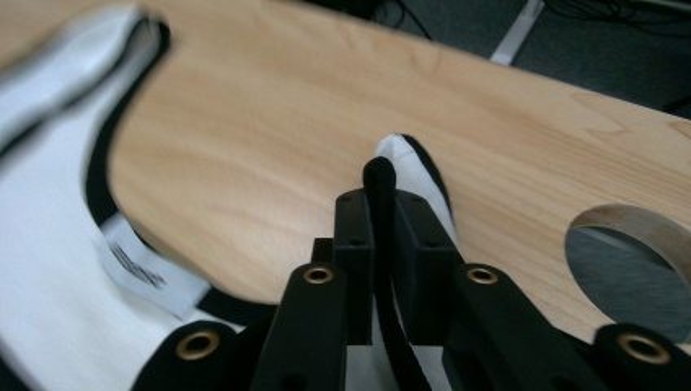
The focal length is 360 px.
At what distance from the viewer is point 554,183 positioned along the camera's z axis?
14.1 centimetres

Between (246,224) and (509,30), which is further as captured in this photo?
(509,30)

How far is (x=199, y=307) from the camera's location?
0.393ft

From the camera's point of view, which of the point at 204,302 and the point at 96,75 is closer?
the point at 204,302

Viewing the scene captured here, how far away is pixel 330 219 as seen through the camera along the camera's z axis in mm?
137

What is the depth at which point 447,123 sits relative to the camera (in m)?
0.163

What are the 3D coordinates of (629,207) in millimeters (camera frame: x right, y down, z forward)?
(108, 5, 133)

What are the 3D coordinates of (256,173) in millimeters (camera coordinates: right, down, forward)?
(-38, -9, 152)

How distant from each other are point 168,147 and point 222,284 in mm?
76

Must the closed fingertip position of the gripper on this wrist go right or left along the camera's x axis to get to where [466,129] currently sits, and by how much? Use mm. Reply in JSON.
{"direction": "right", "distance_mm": 46}

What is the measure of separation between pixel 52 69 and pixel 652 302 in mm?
291

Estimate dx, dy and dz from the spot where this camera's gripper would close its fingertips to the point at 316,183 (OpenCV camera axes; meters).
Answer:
(-0.020, -0.011, 0.035)

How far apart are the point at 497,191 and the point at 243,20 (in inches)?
7.25

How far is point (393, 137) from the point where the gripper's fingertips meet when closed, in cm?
5.3

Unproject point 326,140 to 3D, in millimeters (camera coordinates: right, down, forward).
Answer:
(-8, -24, 160)

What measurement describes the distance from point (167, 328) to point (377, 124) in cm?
11.7

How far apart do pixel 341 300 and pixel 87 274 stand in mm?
113

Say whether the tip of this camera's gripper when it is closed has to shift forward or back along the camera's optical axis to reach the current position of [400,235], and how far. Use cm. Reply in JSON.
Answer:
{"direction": "back", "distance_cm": 2.5}

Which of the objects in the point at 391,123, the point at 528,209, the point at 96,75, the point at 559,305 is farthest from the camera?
the point at 96,75

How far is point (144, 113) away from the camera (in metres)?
0.177

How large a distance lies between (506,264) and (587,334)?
0.099 ft

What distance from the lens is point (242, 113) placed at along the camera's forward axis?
0.174m

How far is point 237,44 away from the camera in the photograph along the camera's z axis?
0.679 ft

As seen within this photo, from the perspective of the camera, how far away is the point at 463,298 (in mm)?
63

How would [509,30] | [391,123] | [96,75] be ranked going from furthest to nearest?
[509,30]
[96,75]
[391,123]

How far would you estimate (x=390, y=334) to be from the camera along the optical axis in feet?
0.289

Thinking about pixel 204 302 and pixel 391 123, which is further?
pixel 391 123
